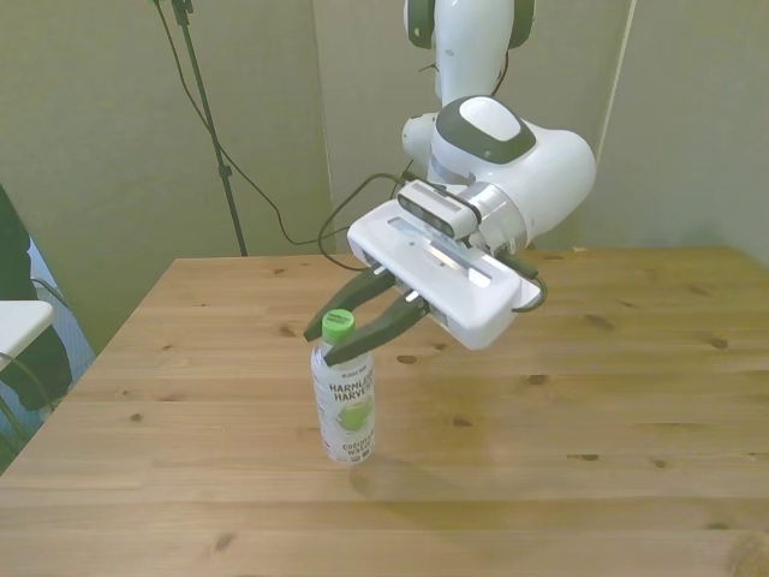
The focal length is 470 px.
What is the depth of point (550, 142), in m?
0.482
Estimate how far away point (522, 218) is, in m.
0.449
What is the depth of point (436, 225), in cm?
45.9
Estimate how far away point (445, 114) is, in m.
0.491
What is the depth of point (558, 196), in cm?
46.3
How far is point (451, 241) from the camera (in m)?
0.446
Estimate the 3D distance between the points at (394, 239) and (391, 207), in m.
0.048
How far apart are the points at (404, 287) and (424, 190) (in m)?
0.109
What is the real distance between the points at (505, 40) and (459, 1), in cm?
7.5
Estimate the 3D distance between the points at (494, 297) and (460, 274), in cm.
4.1
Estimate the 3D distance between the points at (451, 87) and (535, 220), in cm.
28.2
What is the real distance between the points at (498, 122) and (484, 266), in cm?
15.8
